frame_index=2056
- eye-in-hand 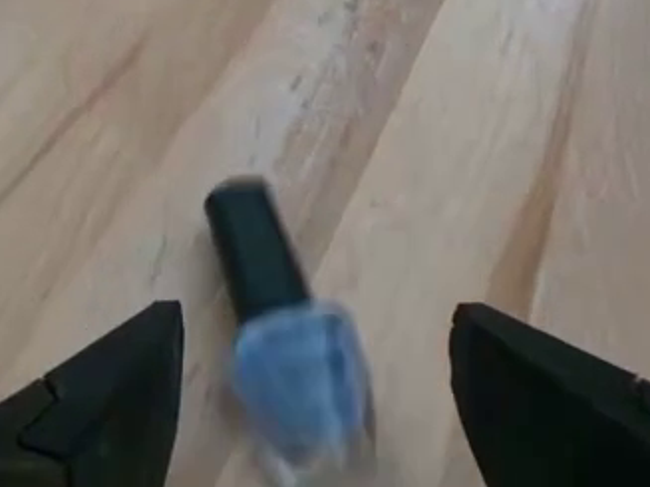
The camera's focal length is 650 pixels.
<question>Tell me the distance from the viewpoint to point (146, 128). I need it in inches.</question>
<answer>6.2 inches</answer>
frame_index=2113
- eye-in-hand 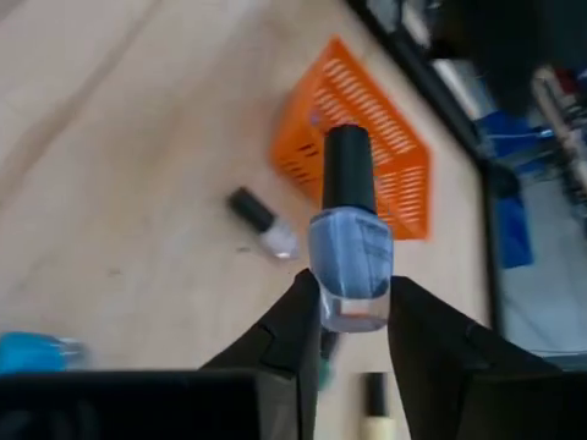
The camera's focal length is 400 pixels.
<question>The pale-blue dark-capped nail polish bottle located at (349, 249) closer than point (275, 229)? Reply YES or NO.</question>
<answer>YES</answer>
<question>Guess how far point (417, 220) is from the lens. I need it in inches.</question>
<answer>13.2 inches</answer>
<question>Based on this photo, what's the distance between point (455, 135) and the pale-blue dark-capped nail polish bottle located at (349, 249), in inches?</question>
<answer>22.2 inches</answer>
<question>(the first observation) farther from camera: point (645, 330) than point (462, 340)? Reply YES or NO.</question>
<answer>YES</answer>
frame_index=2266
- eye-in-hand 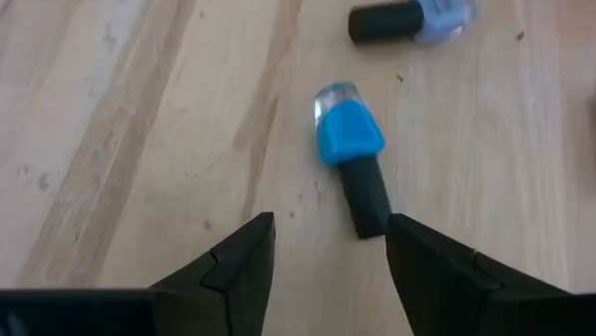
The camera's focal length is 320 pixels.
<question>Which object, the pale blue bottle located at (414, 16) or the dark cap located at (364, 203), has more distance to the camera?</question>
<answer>the pale blue bottle</answer>
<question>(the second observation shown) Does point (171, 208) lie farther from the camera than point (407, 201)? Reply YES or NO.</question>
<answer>NO</answer>
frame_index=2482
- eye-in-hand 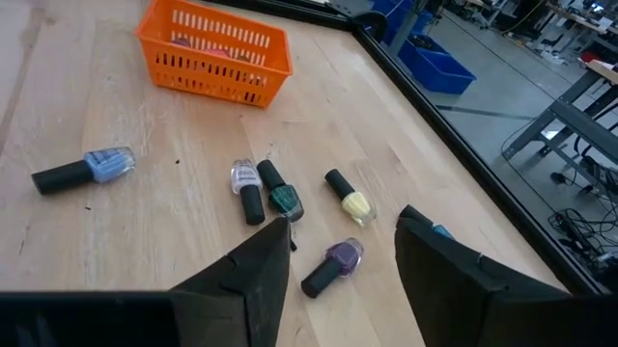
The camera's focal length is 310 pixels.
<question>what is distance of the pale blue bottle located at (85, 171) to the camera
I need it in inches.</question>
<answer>8.6 inches</answer>
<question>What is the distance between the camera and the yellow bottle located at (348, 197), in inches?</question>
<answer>11.5 inches</answer>
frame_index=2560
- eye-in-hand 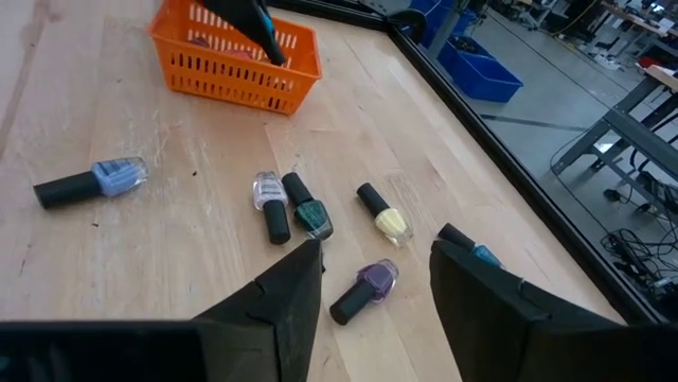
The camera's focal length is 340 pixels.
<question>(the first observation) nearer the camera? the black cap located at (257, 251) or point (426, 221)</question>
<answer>the black cap located at (257, 251)</answer>
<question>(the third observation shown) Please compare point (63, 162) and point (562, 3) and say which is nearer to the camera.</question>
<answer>point (63, 162)</answer>
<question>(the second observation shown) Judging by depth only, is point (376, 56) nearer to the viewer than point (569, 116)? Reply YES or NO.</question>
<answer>YES</answer>
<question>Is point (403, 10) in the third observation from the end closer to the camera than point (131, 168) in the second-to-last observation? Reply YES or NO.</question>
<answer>YES</answer>
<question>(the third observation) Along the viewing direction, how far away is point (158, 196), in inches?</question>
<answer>4.8 inches</answer>
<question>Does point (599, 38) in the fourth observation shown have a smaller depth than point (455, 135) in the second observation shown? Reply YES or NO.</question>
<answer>NO</answer>
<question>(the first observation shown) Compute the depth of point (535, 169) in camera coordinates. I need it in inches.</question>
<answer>6.8 inches</answer>
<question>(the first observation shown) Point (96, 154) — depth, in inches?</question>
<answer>5.9 inches</answer>
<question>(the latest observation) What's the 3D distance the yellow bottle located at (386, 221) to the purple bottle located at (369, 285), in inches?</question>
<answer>2.7 inches</answer>
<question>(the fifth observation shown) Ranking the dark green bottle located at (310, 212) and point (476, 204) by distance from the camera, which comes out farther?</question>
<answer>point (476, 204)</answer>
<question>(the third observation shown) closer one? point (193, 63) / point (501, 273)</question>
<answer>point (501, 273)</answer>
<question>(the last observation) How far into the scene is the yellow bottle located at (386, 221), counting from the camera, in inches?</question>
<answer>11.4 inches</answer>
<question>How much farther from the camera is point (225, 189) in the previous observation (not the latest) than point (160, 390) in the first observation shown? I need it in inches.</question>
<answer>7.0 inches</answer>
